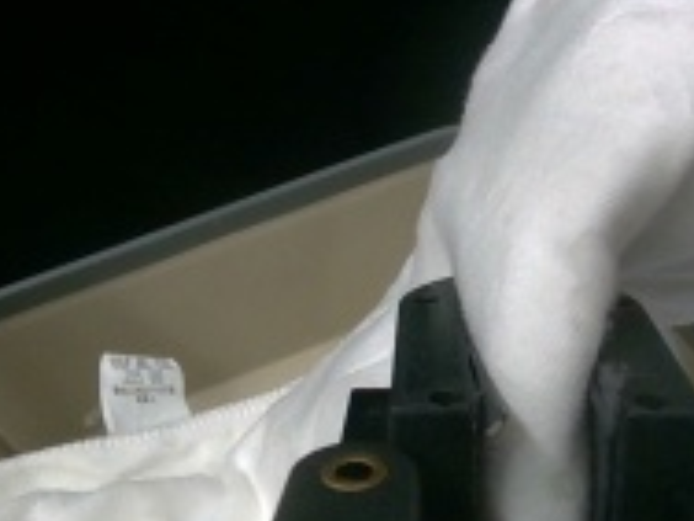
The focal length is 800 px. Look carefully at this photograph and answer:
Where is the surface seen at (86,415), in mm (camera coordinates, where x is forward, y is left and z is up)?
(358, 112, -68)

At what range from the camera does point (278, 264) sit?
13.52 inches

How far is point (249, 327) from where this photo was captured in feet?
1.172

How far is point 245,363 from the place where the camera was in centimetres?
36.8

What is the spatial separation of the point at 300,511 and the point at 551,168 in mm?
56

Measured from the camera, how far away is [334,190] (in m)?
0.332

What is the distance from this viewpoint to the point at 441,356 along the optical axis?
0.299ft

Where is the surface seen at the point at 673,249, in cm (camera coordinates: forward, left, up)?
(9.8, -4.2, 0.1)

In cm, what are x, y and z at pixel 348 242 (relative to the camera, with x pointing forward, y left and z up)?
(34.6, -0.2, 0.8)

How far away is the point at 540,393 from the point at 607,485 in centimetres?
1.4

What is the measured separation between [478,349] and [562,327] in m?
0.011

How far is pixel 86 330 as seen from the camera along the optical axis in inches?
13.15

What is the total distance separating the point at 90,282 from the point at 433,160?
14.6 cm

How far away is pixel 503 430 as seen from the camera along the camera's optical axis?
88 millimetres

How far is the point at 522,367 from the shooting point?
0.090 metres

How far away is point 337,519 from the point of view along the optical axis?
6.7 cm

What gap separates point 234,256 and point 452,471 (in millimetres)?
263

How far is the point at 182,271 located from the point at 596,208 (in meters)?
0.256
